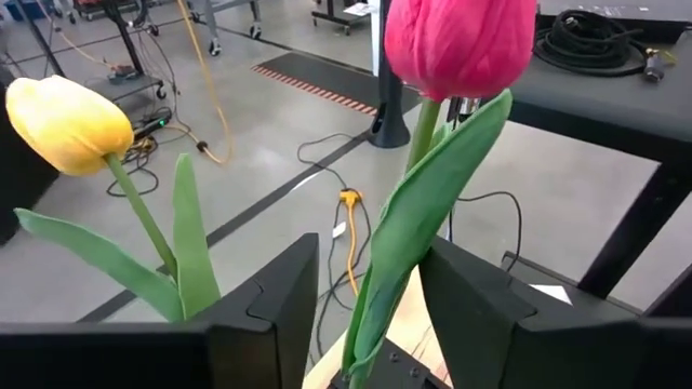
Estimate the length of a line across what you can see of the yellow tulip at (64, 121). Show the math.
Real span ≈ 3.3 cm
Endpoints: (39, 154), (90, 89)
Apparent span = √((90 − 39)² + (154 − 89)²) = 83 px
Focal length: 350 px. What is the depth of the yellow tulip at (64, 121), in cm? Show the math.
Distance = focal length × real span ÷ apparent span = 350 × 3.3 ÷ 83 = 13.9 cm
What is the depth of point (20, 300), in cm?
138.7
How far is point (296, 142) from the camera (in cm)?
217.6
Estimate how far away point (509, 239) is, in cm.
156.2
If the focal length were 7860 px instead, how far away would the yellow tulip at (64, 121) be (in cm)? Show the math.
Distance = focal length × real span ÷ apparent span = 7860 × 3.3 ÷ 83 = 312.5 cm
